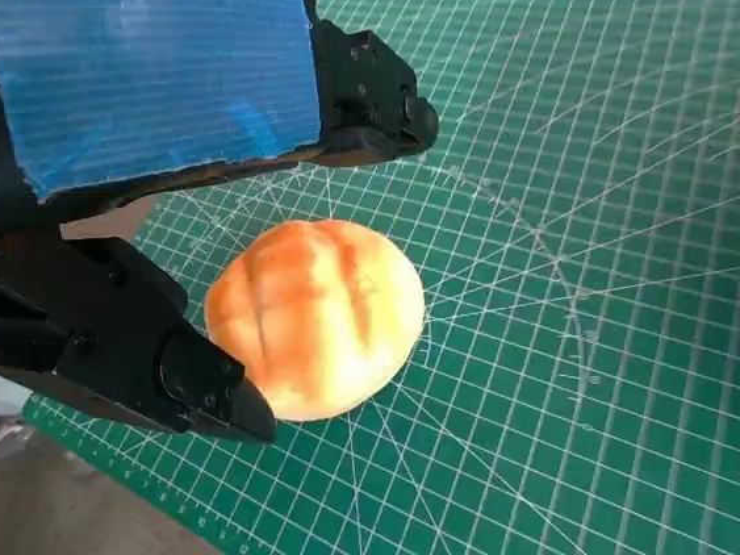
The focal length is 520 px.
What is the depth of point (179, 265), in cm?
24.6
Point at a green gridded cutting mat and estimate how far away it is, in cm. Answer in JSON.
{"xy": [584, 121], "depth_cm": 22.3}
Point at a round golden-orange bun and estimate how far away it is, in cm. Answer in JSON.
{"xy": [318, 316], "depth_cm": 16.3}
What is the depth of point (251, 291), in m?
0.174
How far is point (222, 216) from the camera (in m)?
0.254
